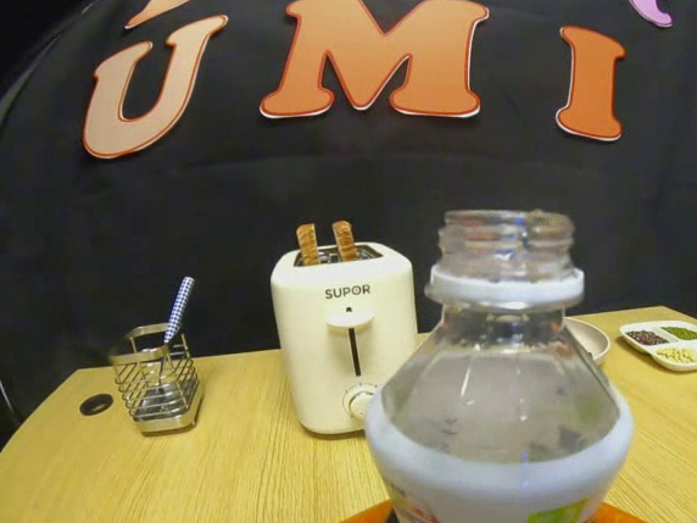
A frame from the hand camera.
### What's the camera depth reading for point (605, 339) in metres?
0.388 meters

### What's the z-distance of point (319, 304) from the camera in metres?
0.270 meters

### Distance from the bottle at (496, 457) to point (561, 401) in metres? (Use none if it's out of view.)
0.018 meters

